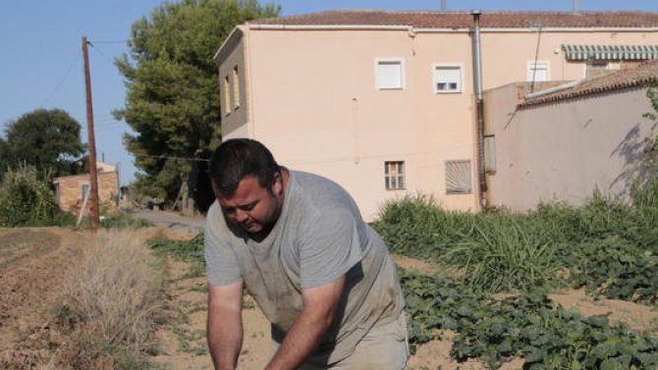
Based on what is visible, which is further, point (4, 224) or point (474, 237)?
point (4, 224)

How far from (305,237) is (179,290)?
9.38 metres

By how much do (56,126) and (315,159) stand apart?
57761 mm

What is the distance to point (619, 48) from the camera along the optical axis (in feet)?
91.0

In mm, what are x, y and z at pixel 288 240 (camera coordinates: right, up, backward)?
(-145, -203, -3312)

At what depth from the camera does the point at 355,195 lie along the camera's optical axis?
26.0 m

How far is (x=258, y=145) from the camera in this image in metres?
3.20

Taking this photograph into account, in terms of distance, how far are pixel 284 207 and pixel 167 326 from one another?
608 cm

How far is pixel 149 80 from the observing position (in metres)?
39.0

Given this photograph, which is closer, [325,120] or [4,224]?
[325,120]

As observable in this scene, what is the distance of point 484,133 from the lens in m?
27.3

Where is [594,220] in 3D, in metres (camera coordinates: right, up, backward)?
(3.98, -0.52, -13.31)

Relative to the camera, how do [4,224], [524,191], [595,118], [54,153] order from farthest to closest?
[54,153] > [4,224] > [524,191] > [595,118]

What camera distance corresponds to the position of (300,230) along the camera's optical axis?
10.7 ft

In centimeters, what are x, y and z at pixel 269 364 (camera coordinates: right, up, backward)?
(-20, -62, -313)

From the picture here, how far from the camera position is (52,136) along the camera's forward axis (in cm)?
7840

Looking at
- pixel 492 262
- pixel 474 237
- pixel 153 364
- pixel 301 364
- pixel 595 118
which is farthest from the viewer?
pixel 595 118

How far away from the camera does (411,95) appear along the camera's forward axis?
27014mm

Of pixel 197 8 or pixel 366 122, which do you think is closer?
pixel 366 122

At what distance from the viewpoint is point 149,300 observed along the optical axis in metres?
9.52

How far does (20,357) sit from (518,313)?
3.67m

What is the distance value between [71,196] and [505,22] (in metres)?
39.2

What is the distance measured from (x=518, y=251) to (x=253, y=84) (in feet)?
55.3
